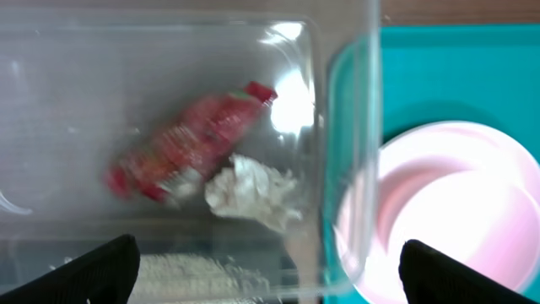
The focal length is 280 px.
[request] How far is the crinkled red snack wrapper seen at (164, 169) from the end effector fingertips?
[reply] 0.155 meters.
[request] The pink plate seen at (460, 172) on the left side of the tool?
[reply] No.
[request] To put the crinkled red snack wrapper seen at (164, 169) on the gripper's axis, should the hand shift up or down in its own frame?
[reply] Down.
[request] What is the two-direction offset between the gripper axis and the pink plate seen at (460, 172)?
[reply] 0.139 meters right, 0.028 meters down.
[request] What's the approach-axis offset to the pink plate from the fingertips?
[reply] 0.102 meters.
